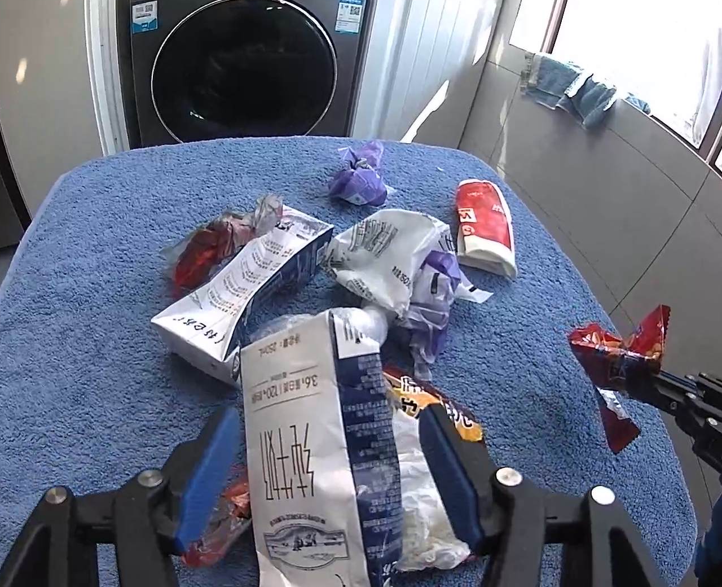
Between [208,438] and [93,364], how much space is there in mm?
148

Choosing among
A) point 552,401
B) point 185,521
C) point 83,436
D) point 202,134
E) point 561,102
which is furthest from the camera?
point 202,134

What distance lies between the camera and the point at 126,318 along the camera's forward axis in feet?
0.64

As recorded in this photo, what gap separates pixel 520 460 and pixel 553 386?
0.236 feet

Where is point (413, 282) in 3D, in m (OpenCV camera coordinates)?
(0.031, -0.007, 0.203)

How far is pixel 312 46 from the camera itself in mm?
705

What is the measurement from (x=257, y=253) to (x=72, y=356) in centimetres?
14.5

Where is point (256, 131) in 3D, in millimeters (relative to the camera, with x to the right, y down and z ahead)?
(-274, -447, 840)

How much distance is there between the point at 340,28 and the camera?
0.70m

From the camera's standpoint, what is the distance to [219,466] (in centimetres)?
8.4

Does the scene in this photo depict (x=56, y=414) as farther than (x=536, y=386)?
No

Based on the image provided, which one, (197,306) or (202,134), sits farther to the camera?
(202,134)

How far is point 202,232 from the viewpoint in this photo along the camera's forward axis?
186mm

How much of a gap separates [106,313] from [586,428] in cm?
36.0

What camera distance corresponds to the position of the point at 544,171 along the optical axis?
0.80 m

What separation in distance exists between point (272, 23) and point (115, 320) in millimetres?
801

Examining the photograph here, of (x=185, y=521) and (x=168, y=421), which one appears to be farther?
(x=168, y=421)

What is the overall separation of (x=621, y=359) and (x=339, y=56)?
917 millimetres

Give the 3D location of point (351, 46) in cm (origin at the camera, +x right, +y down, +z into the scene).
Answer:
(-0.9, -65.8, 74.9)

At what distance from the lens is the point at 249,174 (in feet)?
1.09

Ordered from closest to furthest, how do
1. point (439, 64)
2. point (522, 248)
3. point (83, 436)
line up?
point (83, 436) → point (522, 248) → point (439, 64)

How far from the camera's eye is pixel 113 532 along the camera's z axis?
0.05 m

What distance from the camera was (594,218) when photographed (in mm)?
668
